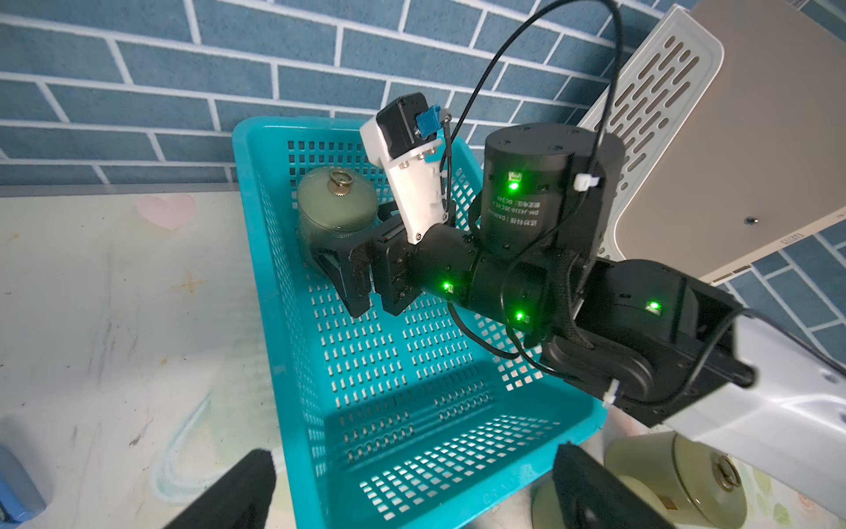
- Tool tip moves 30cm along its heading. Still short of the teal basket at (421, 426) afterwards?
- No
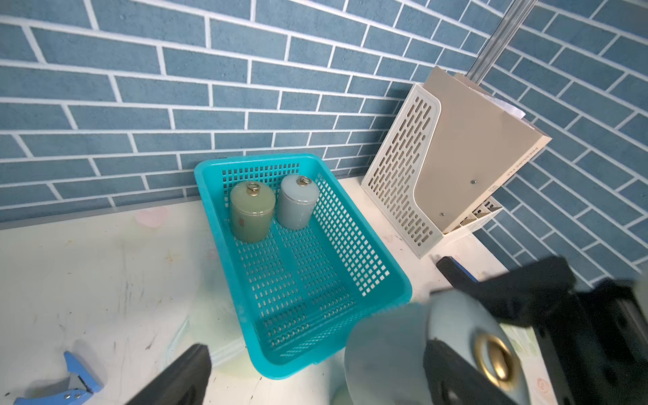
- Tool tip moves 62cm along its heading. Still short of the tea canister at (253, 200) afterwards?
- No
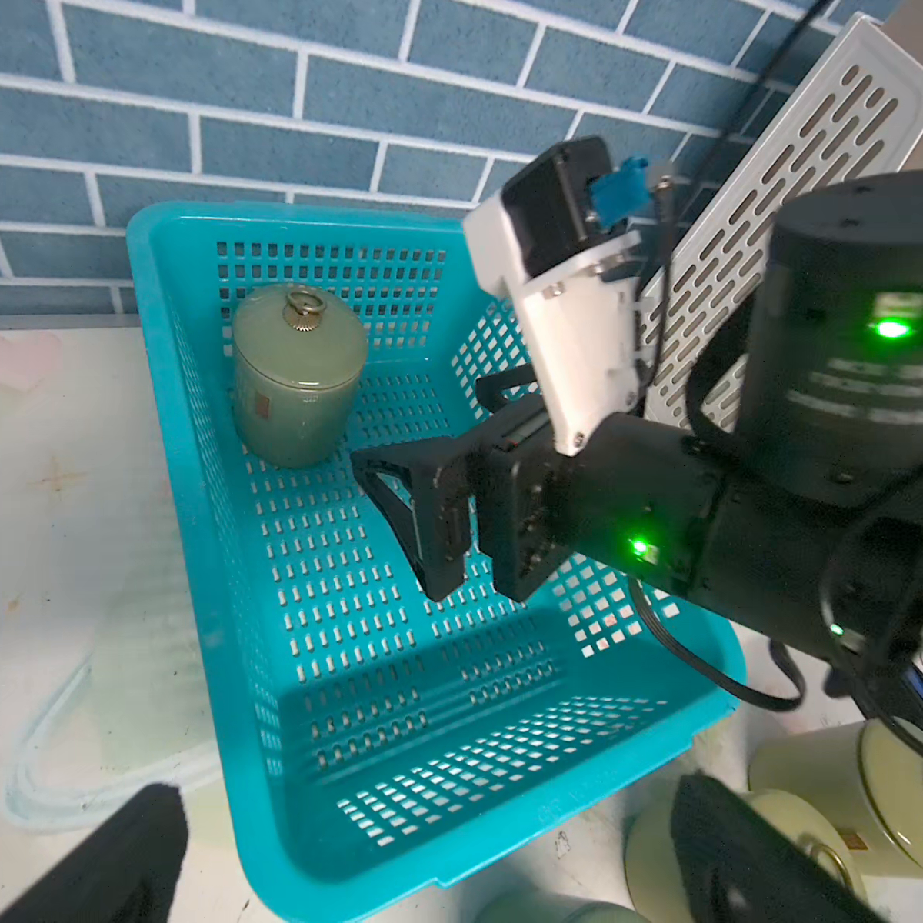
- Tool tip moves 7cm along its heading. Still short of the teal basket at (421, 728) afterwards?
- Yes
